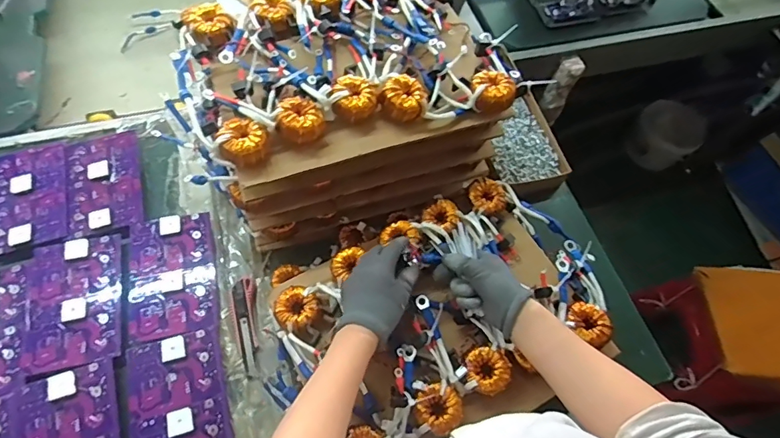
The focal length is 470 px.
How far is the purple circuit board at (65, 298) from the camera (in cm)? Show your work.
Endpoints: (63, 244), (63, 370)
Physical span ≈ 19.2 cm
Apparent span = 370 − 244 = 126 px
Depth = focal length × physical span / apparent span = 470 × 19.2 / 126 = 71.6 cm
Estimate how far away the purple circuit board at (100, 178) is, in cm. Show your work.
Endpoints: (105, 135), (105, 229)
Physical span ≈ 16.3 cm
Apparent span = 229 − 135 = 94 px
Depth = focal length × physical span / apparent span = 470 × 16.3 / 94 = 81.5 cm
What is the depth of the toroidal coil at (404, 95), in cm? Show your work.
Endpoints: (404, 73), (404, 123)
Physical span ≈ 6.7 cm
Apparent span = 123 − 73 = 50 px
Depth = focal length × physical span / apparent span = 470 × 6.7 / 50 = 63.0 cm
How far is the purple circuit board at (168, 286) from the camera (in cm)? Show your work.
Endpoints: (167, 217), (167, 337)
Physical span ≈ 18.9 cm
Apparent span = 337 − 217 = 120 px
Depth = focal length × physical span / apparent span = 470 × 18.9 / 120 = 74.0 cm
